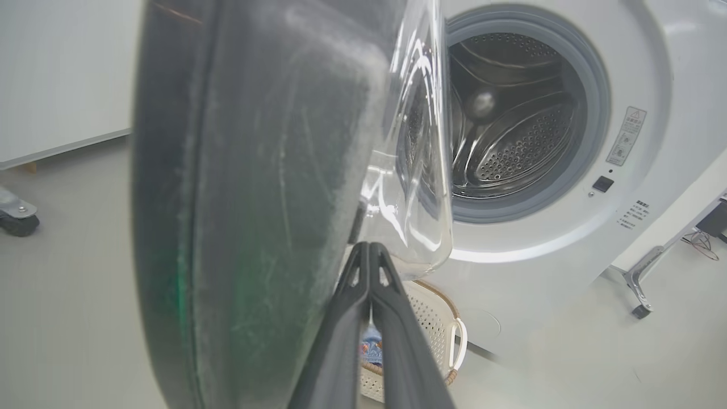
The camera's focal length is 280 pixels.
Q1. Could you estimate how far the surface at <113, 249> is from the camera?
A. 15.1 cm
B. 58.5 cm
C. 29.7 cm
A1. B.

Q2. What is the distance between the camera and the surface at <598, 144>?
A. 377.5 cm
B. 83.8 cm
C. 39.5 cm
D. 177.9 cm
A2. C.

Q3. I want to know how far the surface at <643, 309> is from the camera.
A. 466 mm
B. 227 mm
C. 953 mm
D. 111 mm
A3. C.

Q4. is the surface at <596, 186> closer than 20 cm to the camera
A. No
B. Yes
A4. A.

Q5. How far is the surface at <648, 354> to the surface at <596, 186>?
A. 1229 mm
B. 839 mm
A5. B.

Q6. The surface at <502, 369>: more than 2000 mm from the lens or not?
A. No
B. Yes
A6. A.

